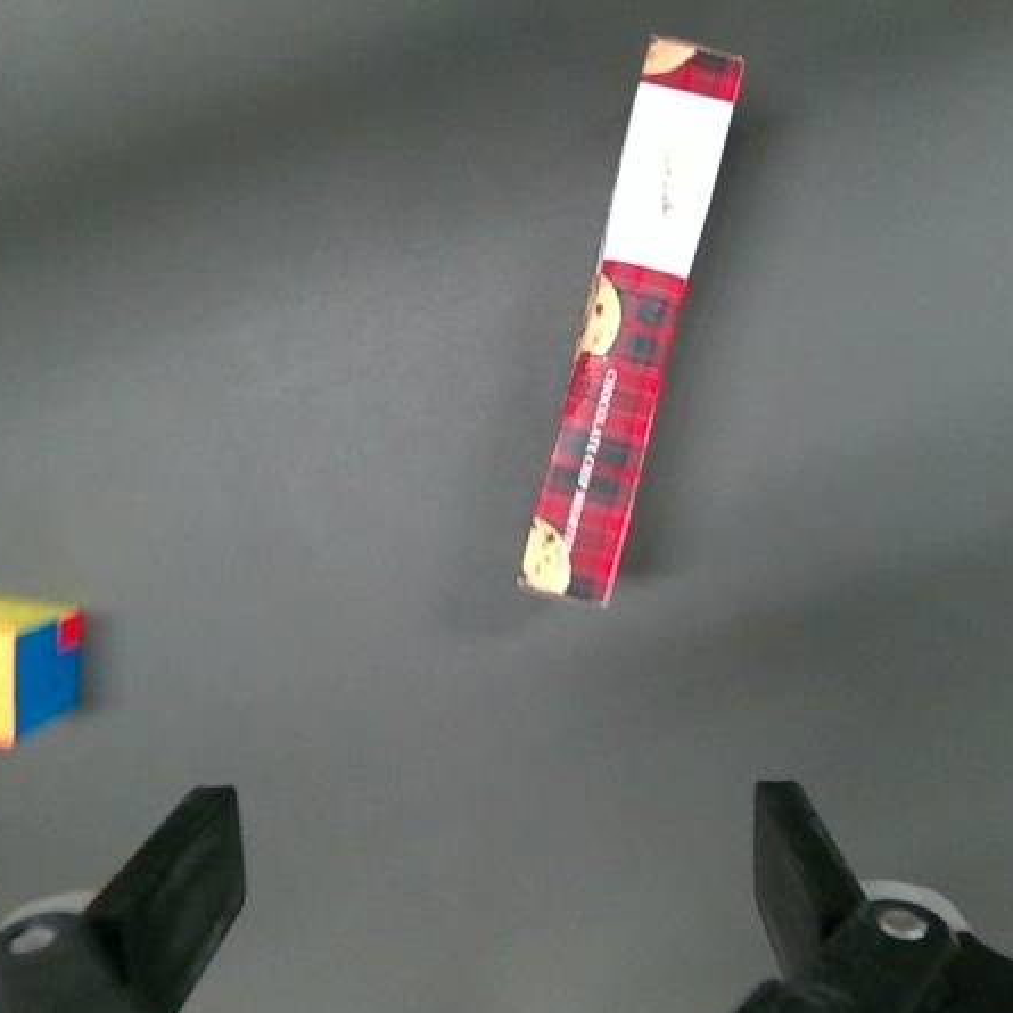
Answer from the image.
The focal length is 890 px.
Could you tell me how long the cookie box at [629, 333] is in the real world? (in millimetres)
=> 238 mm
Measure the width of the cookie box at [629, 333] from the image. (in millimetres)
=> 37 mm
